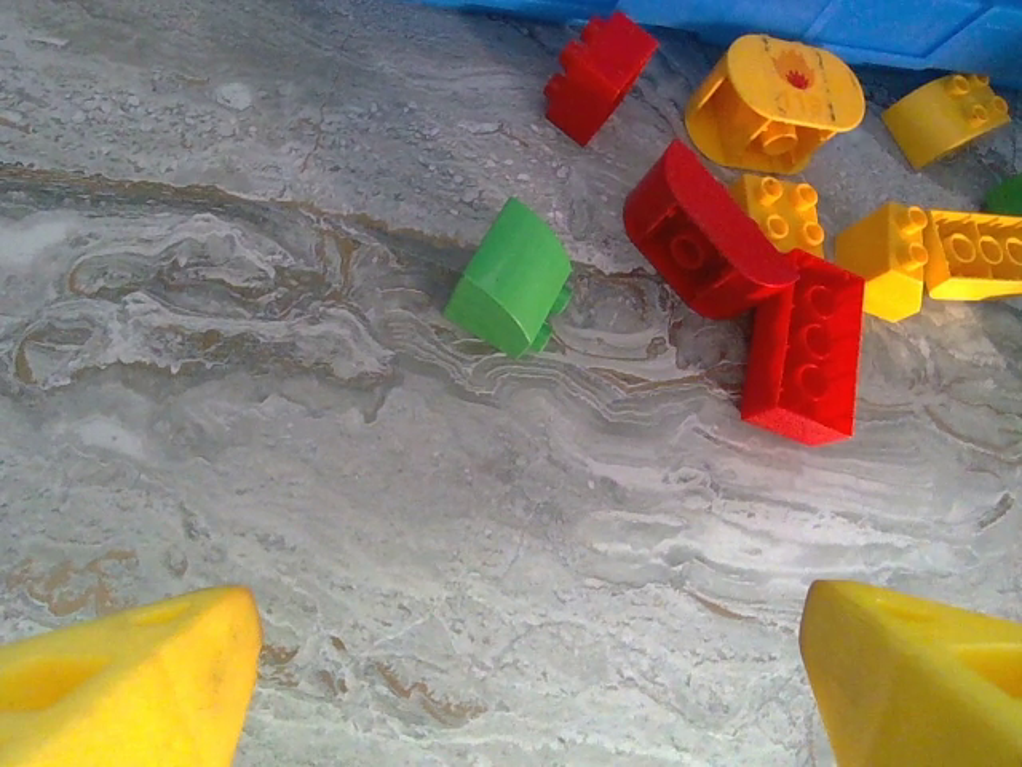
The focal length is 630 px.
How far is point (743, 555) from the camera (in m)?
0.213
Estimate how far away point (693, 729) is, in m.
0.191
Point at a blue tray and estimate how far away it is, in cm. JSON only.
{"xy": [955, 35], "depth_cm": 26.2}
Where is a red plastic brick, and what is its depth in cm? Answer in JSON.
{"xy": [687, 224], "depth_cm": 21.4}
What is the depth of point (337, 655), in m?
0.169
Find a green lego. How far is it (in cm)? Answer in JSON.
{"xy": [508, 291], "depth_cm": 18.1}
